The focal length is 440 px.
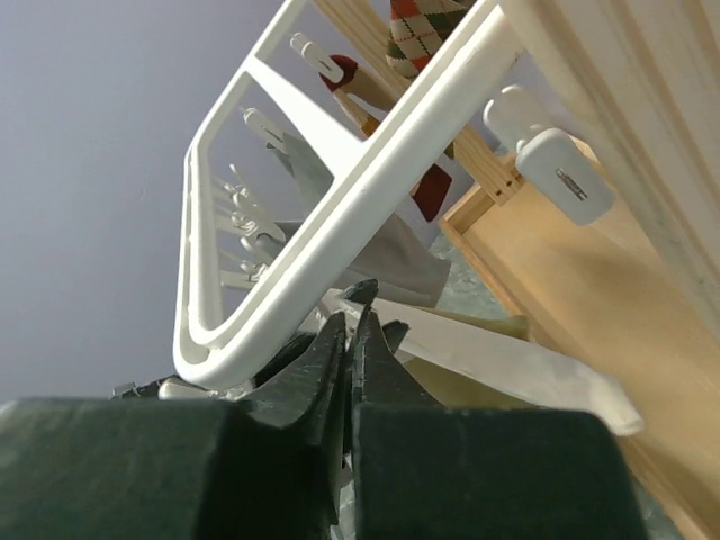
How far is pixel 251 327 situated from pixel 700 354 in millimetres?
479

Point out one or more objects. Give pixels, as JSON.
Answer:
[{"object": "white grid hanger", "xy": [371, 191]}]

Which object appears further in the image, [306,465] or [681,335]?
[681,335]

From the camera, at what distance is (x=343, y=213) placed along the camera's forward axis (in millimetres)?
156

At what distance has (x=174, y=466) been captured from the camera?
0.101 ft

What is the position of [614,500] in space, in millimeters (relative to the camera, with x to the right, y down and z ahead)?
(17, 16, 29)

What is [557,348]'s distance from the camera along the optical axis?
0.556 meters

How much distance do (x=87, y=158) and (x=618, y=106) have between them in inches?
25.61

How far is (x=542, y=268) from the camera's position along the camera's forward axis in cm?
63.1

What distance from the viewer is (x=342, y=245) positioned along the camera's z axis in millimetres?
159

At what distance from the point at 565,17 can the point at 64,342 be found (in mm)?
752

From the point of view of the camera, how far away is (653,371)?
0.470 metres

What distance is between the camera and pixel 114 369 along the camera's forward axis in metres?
0.680

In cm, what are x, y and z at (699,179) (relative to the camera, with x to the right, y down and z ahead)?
(8.6, -2.3, 11.3)

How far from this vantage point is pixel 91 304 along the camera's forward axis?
636 millimetres

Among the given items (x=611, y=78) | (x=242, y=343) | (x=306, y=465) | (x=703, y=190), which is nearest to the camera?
(x=306, y=465)

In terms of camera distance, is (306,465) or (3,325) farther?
(3,325)
